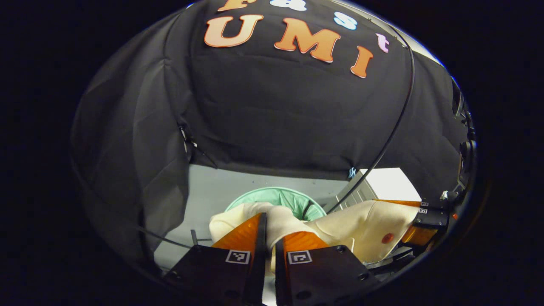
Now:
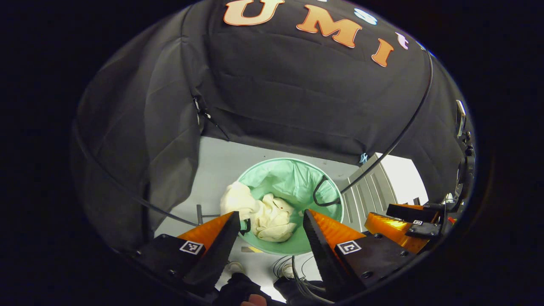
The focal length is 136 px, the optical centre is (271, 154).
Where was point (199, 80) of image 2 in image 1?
[184, 107]
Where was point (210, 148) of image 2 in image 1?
[199, 177]
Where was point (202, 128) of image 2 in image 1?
[189, 156]
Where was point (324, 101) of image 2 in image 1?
[306, 122]
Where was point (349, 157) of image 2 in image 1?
[338, 173]
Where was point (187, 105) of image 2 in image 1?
[174, 134]
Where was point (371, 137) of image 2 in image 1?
[357, 151]
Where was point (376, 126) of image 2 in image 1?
[360, 140]
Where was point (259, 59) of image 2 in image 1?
[239, 85]
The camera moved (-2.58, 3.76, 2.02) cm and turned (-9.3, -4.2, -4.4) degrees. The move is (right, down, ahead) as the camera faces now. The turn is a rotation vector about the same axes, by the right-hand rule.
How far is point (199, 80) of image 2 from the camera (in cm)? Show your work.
Same point in image 1: (184, 107)
Lens distortion: too large to triangulate
Depth ≈ 64.0 cm
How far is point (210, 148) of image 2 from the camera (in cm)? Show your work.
Same point in image 1: (199, 177)
Lens distortion: too large to triangulate
Depth ≈ 96.6 cm
